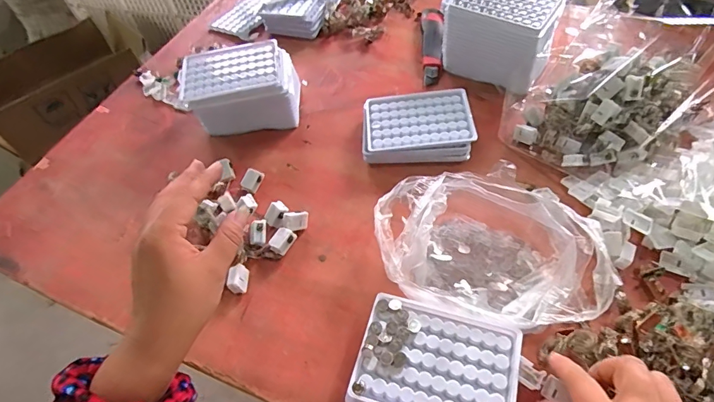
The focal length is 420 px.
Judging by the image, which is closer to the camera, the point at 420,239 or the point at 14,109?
the point at 420,239

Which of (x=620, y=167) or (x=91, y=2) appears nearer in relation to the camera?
(x=620, y=167)

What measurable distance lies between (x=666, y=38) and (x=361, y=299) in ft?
1.525

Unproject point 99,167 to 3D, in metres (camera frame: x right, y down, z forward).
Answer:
(-0.341, -0.044, 0.555)

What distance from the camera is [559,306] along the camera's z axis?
1.212 feet

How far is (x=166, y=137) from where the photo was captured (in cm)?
58.7

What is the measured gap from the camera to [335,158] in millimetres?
543

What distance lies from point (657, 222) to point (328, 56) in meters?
0.501

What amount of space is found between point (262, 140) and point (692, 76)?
512mm

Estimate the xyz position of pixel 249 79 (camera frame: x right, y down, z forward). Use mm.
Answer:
(-139, -157, 542)

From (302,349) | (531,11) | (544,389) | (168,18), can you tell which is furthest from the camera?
(168,18)

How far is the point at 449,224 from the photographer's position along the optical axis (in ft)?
1.525

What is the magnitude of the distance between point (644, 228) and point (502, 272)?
0.151 metres

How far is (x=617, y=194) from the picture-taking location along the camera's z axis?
450mm

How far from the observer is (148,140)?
58.6cm

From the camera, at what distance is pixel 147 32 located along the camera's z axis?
50.13 inches

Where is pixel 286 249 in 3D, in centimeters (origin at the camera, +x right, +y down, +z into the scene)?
(-7.7, 5.3, 45.5)

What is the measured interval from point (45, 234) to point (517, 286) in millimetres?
538

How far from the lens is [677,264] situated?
16.42 inches

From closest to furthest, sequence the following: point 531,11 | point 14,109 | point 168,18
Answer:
point 531,11
point 14,109
point 168,18

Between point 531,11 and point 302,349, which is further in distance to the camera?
point 531,11

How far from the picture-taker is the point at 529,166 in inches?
20.17

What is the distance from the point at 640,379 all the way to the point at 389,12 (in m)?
0.641
